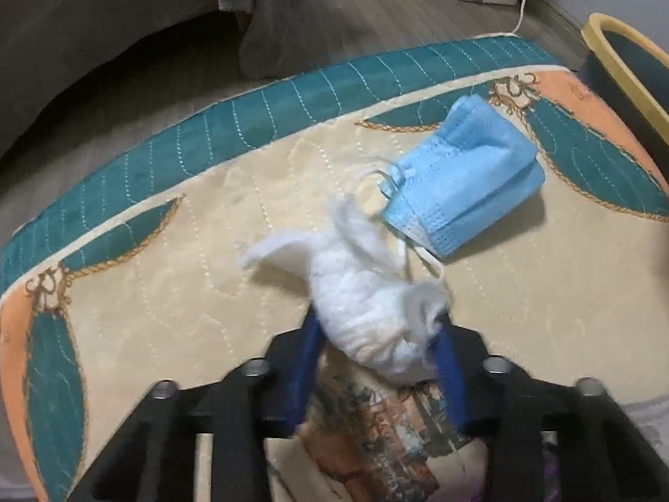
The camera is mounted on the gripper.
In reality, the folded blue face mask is 0.050m wide.
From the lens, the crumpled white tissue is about 0.105m away.
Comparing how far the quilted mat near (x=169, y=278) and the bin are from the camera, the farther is the bin.
